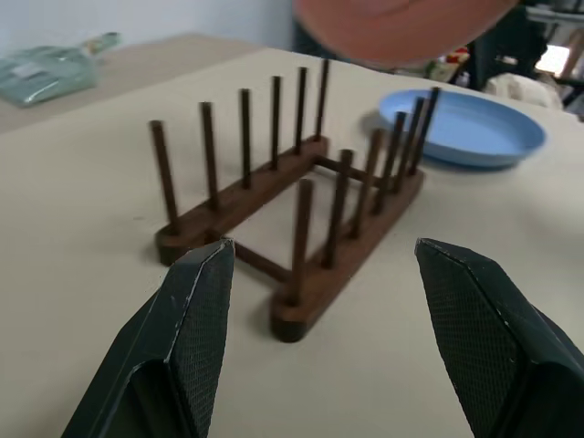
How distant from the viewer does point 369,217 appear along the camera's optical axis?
0.884 feet

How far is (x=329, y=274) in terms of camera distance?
0.22 metres

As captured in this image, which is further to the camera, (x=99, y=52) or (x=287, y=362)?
(x=99, y=52)

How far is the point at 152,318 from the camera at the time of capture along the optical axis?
0.07 metres

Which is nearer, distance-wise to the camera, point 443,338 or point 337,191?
point 443,338

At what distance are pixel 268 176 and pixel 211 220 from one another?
0.07 meters

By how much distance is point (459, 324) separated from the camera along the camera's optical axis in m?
0.08

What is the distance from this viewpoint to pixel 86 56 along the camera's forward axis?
20.29 inches

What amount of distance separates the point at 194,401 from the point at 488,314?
2.27 inches

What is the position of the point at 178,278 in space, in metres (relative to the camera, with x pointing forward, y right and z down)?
(0.074, -0.023, 0.012)

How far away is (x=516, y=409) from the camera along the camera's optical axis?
62mm

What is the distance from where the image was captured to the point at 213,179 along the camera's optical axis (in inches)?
9.85

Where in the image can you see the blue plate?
(464, 124)

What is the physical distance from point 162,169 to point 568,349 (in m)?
0.20

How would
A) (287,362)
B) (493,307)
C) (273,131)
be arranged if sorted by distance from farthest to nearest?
(273,131), (287,362), (493,307)

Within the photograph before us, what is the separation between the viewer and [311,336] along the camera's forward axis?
0.20 m

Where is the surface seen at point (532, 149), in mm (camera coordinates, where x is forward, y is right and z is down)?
(385, 259, -77)
